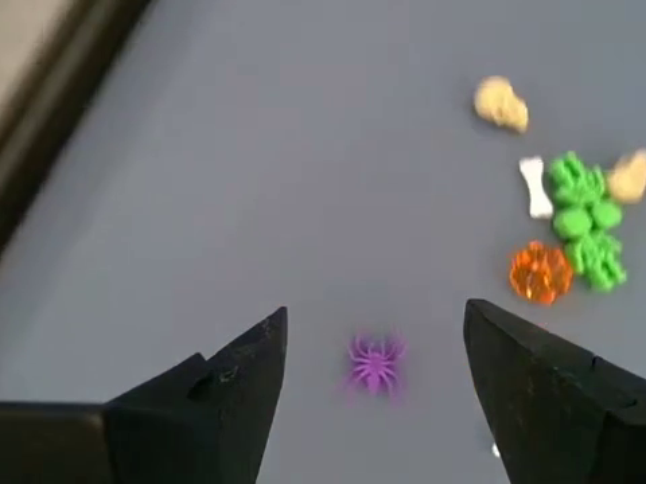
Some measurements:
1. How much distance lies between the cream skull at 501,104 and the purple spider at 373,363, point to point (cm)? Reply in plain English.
12.1 cm
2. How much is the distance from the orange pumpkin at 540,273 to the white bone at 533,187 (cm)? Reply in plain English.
Somewhere around 3.7 cm.
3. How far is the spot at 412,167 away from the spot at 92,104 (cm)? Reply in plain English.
Approximately 14.8 cm.
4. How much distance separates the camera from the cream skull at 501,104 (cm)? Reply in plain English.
Around 18.4 cm.
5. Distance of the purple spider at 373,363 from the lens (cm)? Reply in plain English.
It's roughly 17.4 cm from the lens.
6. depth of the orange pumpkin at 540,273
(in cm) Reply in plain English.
17.3 cm.
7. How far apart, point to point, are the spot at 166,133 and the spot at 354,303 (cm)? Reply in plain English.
It comes to 11.3 cm.
